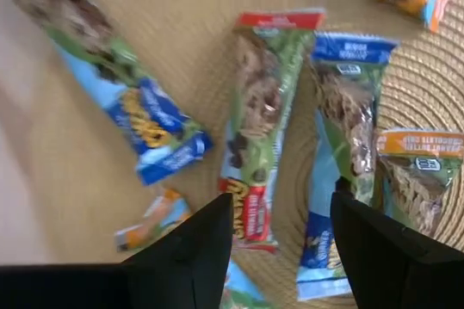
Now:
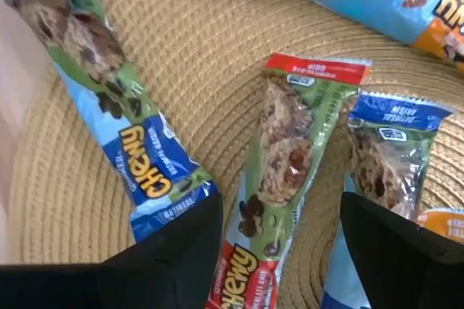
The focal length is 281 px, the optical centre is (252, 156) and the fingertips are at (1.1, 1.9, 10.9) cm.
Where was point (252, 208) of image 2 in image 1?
[237, 144]
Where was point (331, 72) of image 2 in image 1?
[292, 22]
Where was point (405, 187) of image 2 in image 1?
[362, 110]
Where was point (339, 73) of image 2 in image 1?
[298, 22]
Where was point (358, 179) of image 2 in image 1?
[323, 109]
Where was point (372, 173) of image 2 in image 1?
[334, 102]
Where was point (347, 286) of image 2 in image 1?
[323, 201]
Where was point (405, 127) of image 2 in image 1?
[359, 62]
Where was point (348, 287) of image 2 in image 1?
[323, 202]
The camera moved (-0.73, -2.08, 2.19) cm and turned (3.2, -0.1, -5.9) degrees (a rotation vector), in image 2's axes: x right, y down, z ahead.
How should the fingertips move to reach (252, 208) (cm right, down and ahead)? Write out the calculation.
Match in image 1: (237, 144)
Lens distortion: small
With the camera's turn undone = (237, 144) rotated by (-3.2, 0.1, 5.9) degrees = (238, 158)
Parallax in y = 158 - 208 = -50 px
Pixels from centre = 158 - 156 = 2 px
Depth = (focal length × move down - pixels from centre × move ahead) / parallax = (281 × (-2.08) - 2 × 2.19) / (-50) = (-584.48 - 4.38) / (-50) = -588.86 / (-50) = 11.8 cm
Right of the camera = (x - centre x) × depth / focal length = (252 - 252) × 11.8 / 281 = 0.0 cm
Down from the camera = (y - centre y) × depth / focal length = (208 - 156) × 11.8 / 281 = 2.2 cm
From the fingertips = (right, down, depth) - fingertips = (0.0, 2.2, 11.8) - (1.1, 1.9, 10.9) = (-1.1, 0.3, 0.9) cm
Is that point where the fingertips would close? maybe
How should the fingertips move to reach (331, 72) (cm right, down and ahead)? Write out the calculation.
Match in image 1: (292, 22)
Lens distortion: small
With the camera's turn undone = (292, 22) rotated by (-3.2, 0.1, 5.9) degrees = (304, 45)
Parallax in x = 304 - 331 = -27 px
Pixels from centre = 304 - 252 = 52 px
Depth = (focal length × move right - pixels from centre × move ahead) / parallax = (281 × (-0.73) - 52 × 2.19) / (-27) = (-205.13 - 113.88) / (-27) = -319.01 / (-27) = 11.8 cm
Right of the camera = (x - centre x) × depth / focal length = (331 - 252) × 11.8 / 281 = 3.3 cm
Down from the camera = (y - centre y) × depth / focal length = (72 - 156) × 11.8 / 281 = -3.5 cm
From the fingertips = (right, down, depth) - fingertips = (3.3, -3.5, 11.8) - (1.1, 1.9, 10.9) = (2.2, -5.4, 0.9) cm
Is that point where the fingertips would close? no
